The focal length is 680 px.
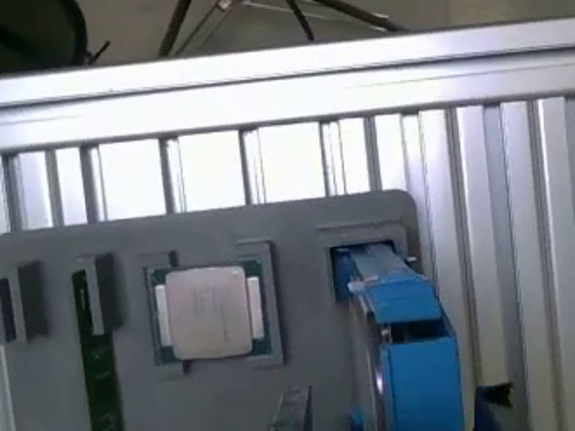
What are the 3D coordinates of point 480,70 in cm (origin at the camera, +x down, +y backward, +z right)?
(-7.1, -32.5, 9.4)

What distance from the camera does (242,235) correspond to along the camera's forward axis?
330 mm

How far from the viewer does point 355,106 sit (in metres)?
0.329

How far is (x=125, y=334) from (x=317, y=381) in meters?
0.095

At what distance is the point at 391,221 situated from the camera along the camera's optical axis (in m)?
0.318

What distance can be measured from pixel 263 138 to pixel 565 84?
150 mm

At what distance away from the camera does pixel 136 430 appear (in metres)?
0.340

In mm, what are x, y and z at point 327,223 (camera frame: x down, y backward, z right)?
(4, -325, 19)

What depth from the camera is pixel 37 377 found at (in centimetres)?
34.6

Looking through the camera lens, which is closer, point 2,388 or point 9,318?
point 9,318

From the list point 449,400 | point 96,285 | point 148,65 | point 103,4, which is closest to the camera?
point 449,400

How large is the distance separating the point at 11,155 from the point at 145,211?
0.242 feet

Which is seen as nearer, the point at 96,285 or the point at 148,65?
the point at 96,285

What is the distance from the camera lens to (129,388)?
34.0 cm

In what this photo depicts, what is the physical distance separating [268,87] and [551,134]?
141mm

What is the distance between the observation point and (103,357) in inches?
12.92

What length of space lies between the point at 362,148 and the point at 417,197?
0.036 meters

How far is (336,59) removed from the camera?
12.88 inches

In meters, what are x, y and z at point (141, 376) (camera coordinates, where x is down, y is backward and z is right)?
(0.078, -0.339, -0.070)

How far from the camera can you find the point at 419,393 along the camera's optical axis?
0.176 meters

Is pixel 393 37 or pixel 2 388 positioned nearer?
pixel 393 37

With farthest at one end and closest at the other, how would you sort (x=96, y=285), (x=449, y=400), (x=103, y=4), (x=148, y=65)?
(x=103, y=4) > (x=148, y=65) > (x=96, y=285) > (x=449, y=400)

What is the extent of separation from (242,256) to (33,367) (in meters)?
0.120
